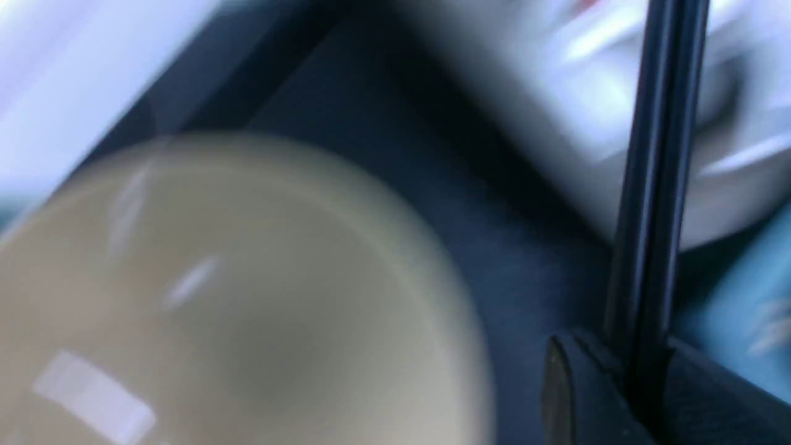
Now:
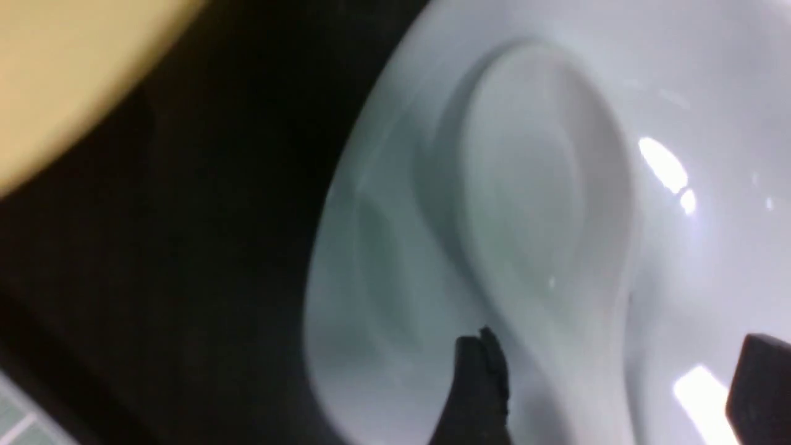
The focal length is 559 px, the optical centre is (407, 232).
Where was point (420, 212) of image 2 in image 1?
out of view
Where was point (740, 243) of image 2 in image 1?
out of view
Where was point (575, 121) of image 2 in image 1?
out of view
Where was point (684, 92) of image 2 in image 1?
out of view
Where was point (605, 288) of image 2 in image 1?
out of view
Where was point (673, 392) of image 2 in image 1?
out of view
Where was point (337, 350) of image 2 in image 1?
out of view
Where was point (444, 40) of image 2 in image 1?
out of view
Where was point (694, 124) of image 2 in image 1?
out of view
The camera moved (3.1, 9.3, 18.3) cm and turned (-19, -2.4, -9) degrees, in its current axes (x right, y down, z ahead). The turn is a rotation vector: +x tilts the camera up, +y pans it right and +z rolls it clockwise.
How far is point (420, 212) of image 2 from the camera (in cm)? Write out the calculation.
Same point in image 1: out of view, so can't triangulate
Depth by eye ~ 14.6 cm
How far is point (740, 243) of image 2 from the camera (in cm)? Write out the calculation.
Same point in image 1: out of view, so can't triangulate
Depth by eye ~ 14.9 cm
